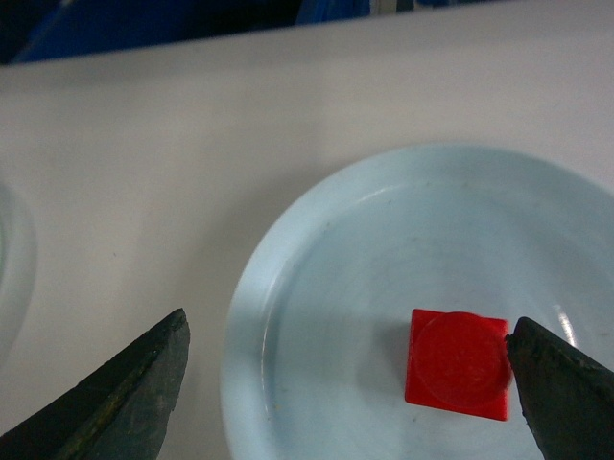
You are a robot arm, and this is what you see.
### How far would I have to move to get from the spot at pixel (226, 223) to the spot at pixel (72, 296) in a straight line, in cm?
about 9.6 cm

### Depth of the spot at pixel (563, 369) from the viewer, in cm?
about 8.1 cm

### Is the spot at pixel (54, 172) or the spot at pixel (193, 242) the nearer one?
the spot at pixel (193, 242)

### Which is nearer to us in this shot, the spot at pixel (432, 288) or the spot at pixel (72, 296)?
the spot at pixel (432, 288)

### Find the depth of the spot at pixel (226, 223). I need it in cm.
about 20.3 cm

### Is the spot at pixel (4, 302) less than 50 cm away from where the picture was taken? True or false?
true

### What is the direct line distance between the spot at pixel (563, 369) and the spot at pixel (432, 288), in cm?
about 8.6 cm

